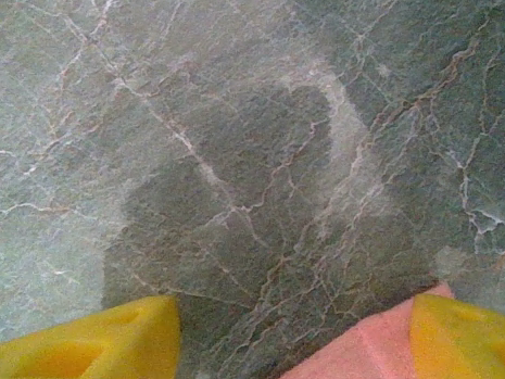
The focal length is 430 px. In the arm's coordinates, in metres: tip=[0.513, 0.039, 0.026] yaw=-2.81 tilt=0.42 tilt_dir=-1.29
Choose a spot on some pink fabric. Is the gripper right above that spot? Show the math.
Pink fabric: pixel (360, 376)
Going straight down, the gripper lands at: (294, 306)
Offset right in the picture ≈ 0.015 m
Offset up in the picture ≈ -0.017 m
Picture right, in the arm's axes = (cos(yaw), sin(yaw)) = (cos(-2.81), sin(-2.81)) = (-0.946, -0.326)
Picture up, in the arm's axes = (-sin(yaw), cos(yaw)) = (0.326, -0.946)
Move = offset right × picture right + offset up × picture up = 0.015 × (-0.946, -0.326) + (-0.017) × (0.326, -0.946) = (-0.020, 0.011) m
New position = tip + move = (0.513, 0.039) + (-0.020, 0.011) = (0.493, 0.050) m
Length of the move = √((-0.020)² + 0.011²) = 0.023 m
Lined up (within 0.02 m)? 0.023 ≥ 0.02, so no
